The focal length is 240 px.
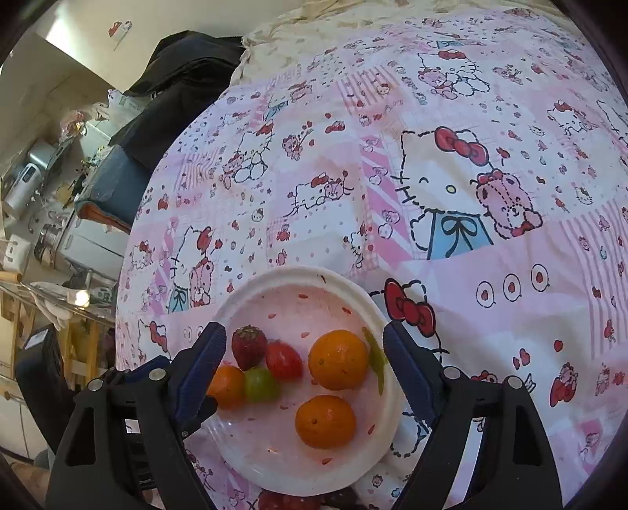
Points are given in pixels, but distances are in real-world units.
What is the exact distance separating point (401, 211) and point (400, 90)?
0.600ft

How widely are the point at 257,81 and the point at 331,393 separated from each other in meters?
0.752

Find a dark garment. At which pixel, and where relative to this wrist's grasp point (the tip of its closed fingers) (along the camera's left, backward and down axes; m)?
[185, 90], offset (0.442, -0.521, -0.668)

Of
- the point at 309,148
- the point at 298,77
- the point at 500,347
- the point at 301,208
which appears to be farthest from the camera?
the point at 298,77

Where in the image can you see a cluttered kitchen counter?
(39, 204)

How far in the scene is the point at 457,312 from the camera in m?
0.131

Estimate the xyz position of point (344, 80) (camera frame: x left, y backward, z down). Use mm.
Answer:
(-63, -299, -283)

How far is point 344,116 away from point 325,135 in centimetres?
3.8

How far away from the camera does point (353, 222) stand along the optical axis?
20.4 centimetres

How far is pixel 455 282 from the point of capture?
13.8 centimetres

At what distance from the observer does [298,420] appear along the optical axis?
144 mm

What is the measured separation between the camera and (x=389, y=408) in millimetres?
127

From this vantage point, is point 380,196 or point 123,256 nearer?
point 380,196

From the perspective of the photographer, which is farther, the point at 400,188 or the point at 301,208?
the point at 301,208

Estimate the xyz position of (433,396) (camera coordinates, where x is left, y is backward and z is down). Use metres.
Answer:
(-0.042, -0.062, 0.044)

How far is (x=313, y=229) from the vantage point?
0.735 feet

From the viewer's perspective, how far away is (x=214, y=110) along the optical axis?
0.478 meters

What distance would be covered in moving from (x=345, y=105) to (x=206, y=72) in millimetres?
840

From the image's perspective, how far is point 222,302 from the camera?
0.232 metres
